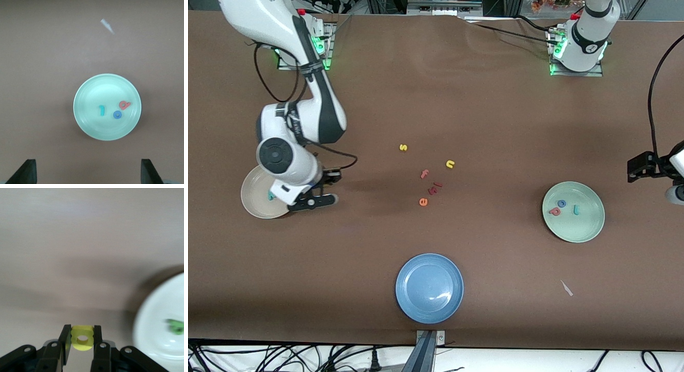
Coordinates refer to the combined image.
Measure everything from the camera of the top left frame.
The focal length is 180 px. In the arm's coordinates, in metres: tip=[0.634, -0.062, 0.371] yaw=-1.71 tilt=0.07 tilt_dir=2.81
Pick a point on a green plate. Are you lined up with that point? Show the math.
Green plate: pixel (90, 121)
Going straight down, the gripper lands at: (98, 97)
Offset right in the image ~ -0.028 m
Offset up in the image ~ -0.075 m
Image right, in the arm's axes = (cos(yaw), sin(yaw)) = (cos(-1.71), sin(-1.71)) = (-0.139, -0.990)
Image up, in the arm's axes = (-sin(yaw), cos(yaw)) = (0.990, -0.139)
Move = offset right * image right + offset up * image up = -0.028 * (-0.139, -0.990) + (-0.075) * (0.990, -0.139) = (-0.070, 0.038) m
New position = tip + move = (0.634, -0.062) + (-0.070, 0.038) = (0.564, -0.024) m
Length of the move = sqrt((-0.070)**2 + 0.038**2) = 0.080 m
Lined up (within 0.02 m)? 0.080 >= 0.02, so no
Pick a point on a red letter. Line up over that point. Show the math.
Red letter: pixel (125, 105)
Going straight down, the gripper lands at: (98, 97)
Offset right in the image ~ 0.079 m
Offset up in the image ~ -0.026 m
Image right, in the arm's axes = (cos(yaw), sin(yaw)) = (cos(-1.71), sin(-1.71)) = (-0.139, -0.990)
Image up, in the arm's axes = (-sin(yaw), cos(yaw)) = (0.990, -0.139)
Move = offset right * image right + offset up * image up = 0.079 * (-0.139, -0.990) + (-0.026) * (0.990, -0.139) = (-0.037, -0.075) m
New position = tip + move = (0.634, -0.062) + (-0.037, -0.075) = (0.597, -0.137) m
Length of the move = sqrt((-0.037)**2 + (-0.075)**2) = 0.084 m
Already lined up (within 0.02 m)? 0.084 >= 0.02, so no
